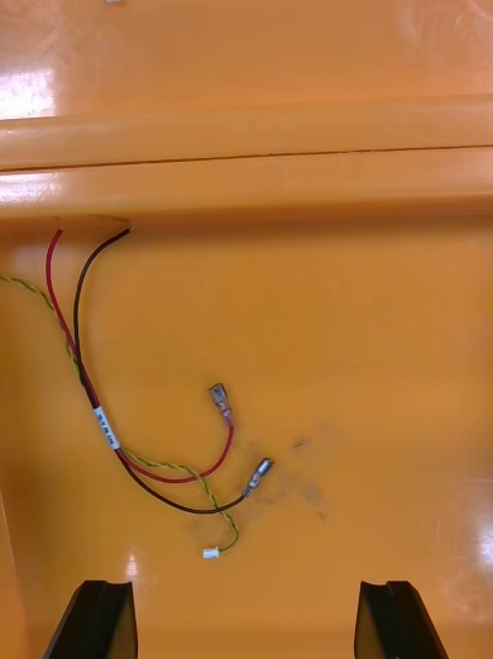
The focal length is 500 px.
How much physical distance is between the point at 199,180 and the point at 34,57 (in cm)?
11.6

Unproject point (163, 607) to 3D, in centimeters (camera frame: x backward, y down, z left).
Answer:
(-27.3, 15.7, 4.7)

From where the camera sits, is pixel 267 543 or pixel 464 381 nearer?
pixel 464 381

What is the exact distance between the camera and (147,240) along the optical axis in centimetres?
23.3

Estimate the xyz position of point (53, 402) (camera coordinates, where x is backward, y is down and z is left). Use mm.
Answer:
(-251, 37, 98)

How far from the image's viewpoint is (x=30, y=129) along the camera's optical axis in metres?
0.164

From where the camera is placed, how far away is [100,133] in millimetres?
164

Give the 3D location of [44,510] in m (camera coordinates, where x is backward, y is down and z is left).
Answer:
(-0.264, 0.098, 0.109)

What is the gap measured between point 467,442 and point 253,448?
0.107m

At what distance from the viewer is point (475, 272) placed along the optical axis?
22.9cm

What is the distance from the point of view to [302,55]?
0.214 metres

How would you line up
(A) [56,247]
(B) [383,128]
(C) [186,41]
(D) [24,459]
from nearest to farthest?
(B) [383,128], (C) [186,41], (A) [56,247], (D) [24,459]

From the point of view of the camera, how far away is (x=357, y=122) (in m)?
0.158

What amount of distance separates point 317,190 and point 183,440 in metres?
0.146

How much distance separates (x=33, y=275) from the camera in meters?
0.239

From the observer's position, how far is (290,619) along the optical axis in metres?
0.271

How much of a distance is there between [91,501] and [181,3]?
0.784ft

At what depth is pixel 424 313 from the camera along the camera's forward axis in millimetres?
234

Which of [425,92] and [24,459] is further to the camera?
[24,459]

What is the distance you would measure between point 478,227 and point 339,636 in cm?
23.1

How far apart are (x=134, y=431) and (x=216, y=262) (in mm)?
96

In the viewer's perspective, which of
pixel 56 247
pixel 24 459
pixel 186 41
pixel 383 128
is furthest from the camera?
pixel 24 459

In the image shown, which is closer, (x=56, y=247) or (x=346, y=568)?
(x=56, y=247)
